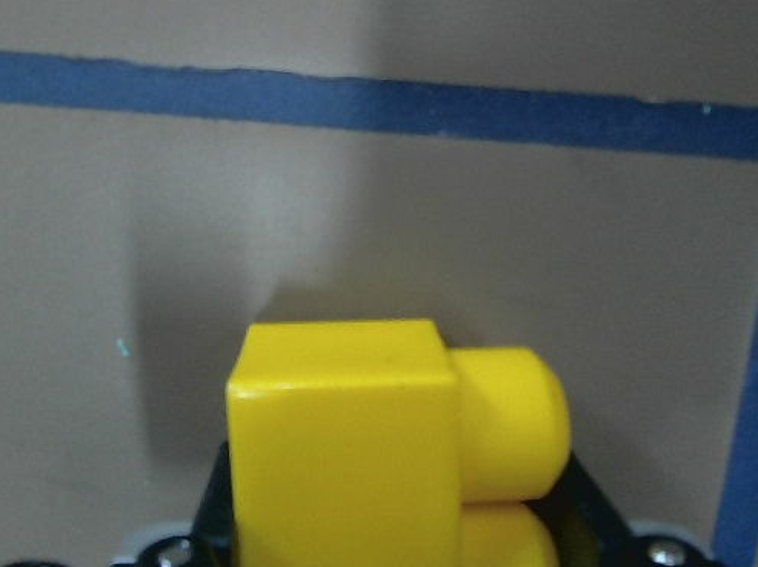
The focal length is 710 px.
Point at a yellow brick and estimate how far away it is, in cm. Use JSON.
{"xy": [374, 440], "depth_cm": 12.4}
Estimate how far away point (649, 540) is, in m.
0.11
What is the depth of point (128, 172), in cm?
16.2
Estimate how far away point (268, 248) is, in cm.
16.4
